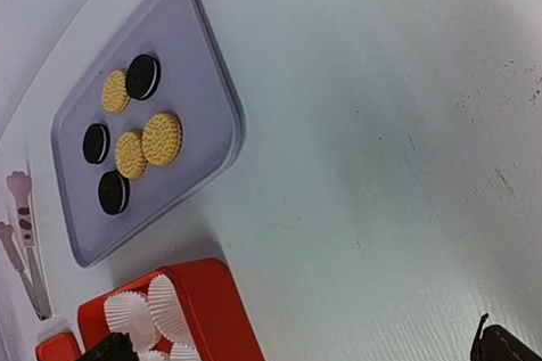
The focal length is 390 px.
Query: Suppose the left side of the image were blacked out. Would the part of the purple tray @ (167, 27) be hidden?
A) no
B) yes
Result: B) yes
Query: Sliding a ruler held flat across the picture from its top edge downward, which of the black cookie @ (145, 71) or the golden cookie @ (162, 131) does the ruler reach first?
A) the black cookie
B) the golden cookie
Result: A) the black cookie
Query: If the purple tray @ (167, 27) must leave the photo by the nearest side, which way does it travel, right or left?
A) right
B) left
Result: B) left
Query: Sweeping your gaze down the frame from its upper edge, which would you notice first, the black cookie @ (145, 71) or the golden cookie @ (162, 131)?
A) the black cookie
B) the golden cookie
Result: A) the black cookie
